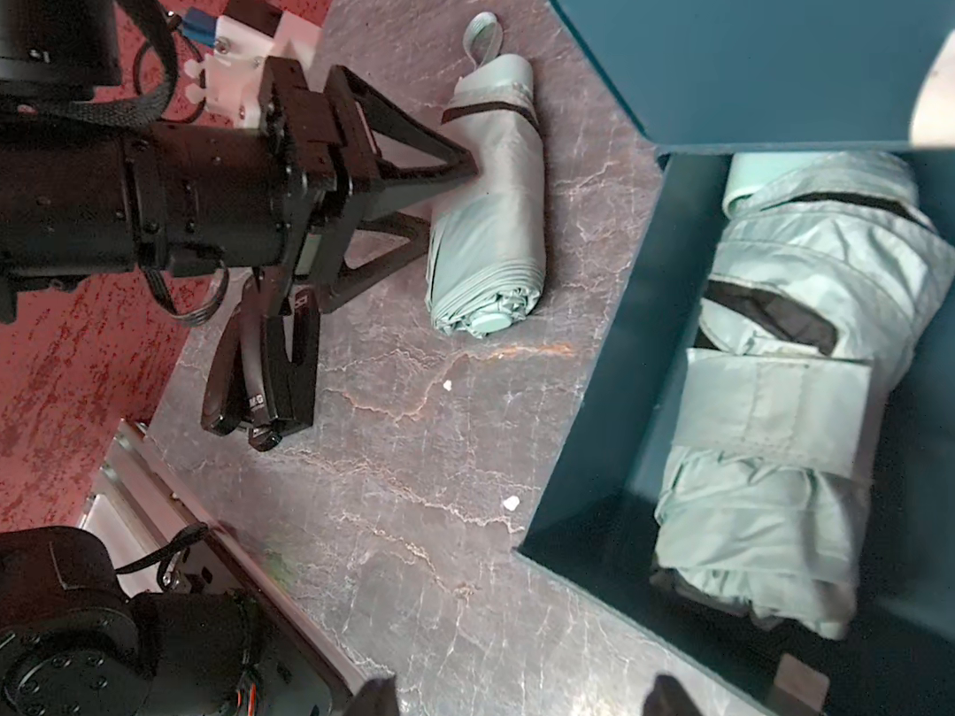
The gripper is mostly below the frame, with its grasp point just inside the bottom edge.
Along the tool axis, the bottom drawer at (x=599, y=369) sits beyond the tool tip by 13.1 centimeters.
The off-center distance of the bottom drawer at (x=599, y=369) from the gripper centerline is 3.1 centimeters right.
